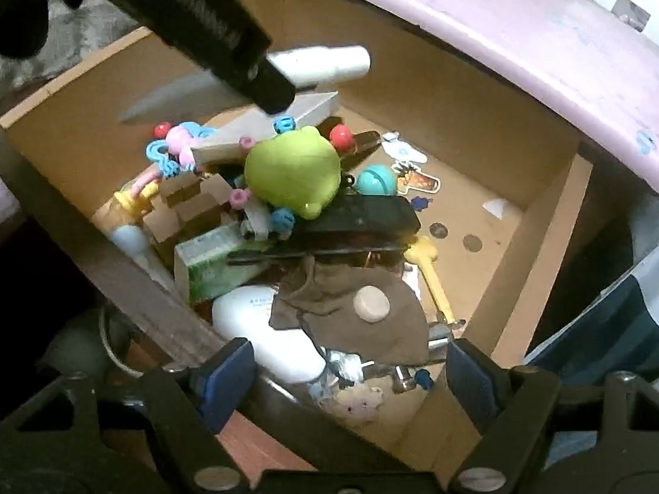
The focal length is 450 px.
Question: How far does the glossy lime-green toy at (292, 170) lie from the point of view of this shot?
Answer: Approximately 30.2 cm

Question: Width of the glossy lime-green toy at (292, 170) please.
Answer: Approximately 6.7 cm

